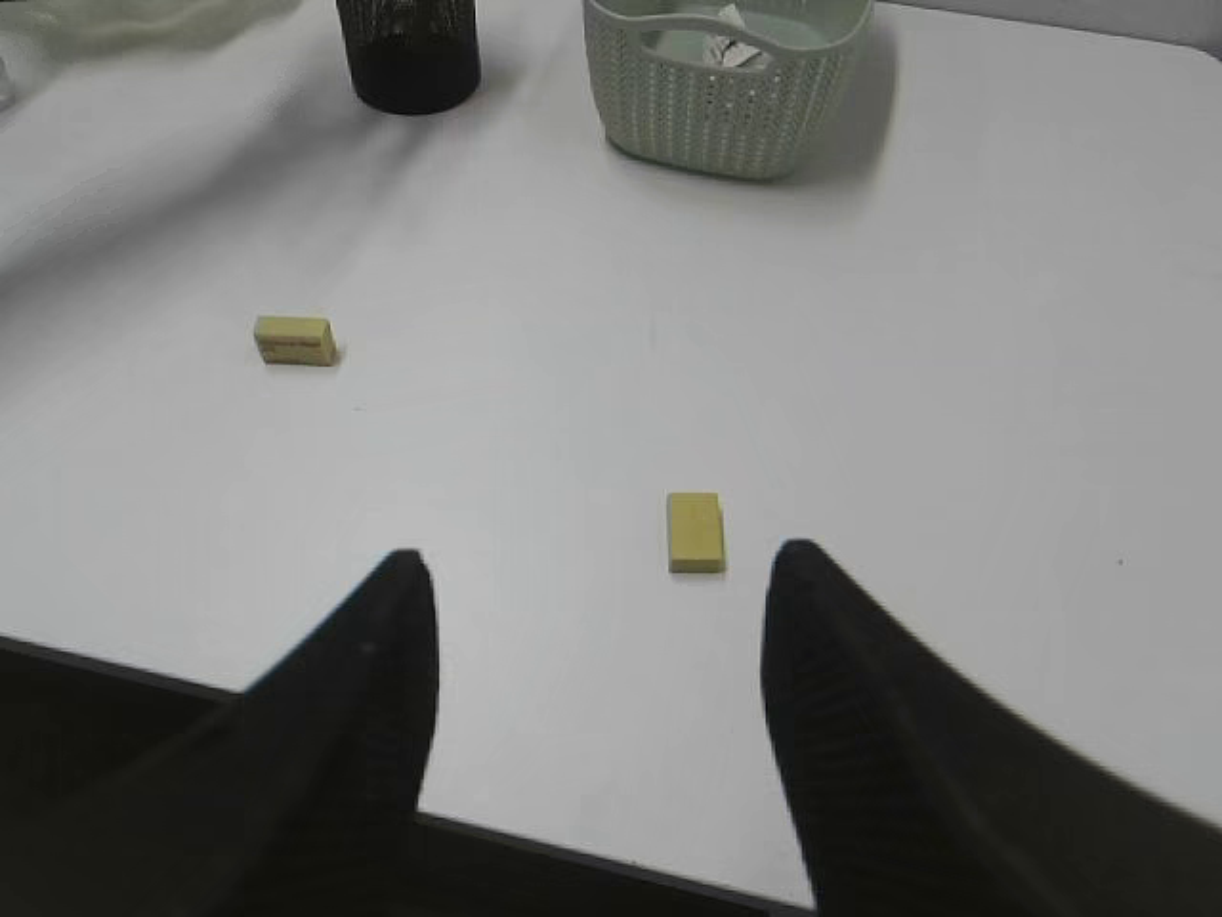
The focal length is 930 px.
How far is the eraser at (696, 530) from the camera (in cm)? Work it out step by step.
Actual size: about 3.3 cm
Edge pixels: (696, 493), (696, 572)
Size in the image = 572 - 493 = 79 px
Depth = focal length * actual size / size in the image = 930 * 3.3 / 79 = 38.8 cm
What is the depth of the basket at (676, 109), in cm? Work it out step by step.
Actual size: about 13.2 cm
Edge pixels: (592, 89), (842, 89)
Size in the image = 842 - 592 = 250 px
Depth = focal length * actual size / size in the image = 930 * 13.2 / 250 = 49.1 cm
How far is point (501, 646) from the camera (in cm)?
35.3
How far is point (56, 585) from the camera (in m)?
0.365
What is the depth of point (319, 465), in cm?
40.1
